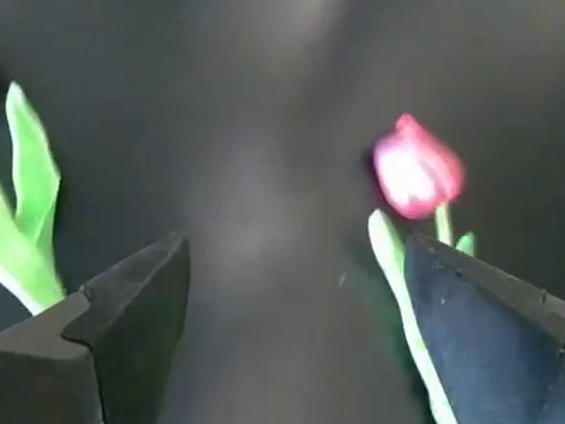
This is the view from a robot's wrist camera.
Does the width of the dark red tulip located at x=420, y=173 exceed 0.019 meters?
Yes
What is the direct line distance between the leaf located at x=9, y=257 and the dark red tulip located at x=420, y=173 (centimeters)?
18.5
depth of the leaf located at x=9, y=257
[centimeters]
18.5
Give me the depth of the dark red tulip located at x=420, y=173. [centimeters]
21.8
